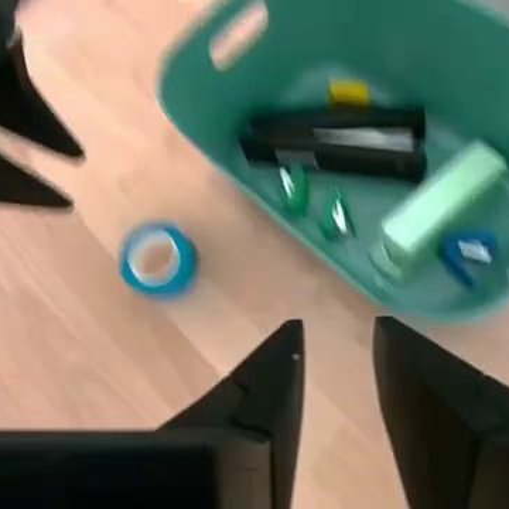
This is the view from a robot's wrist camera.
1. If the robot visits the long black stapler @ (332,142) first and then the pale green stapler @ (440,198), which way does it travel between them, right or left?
Right
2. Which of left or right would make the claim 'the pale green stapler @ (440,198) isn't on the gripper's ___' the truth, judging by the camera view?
Left
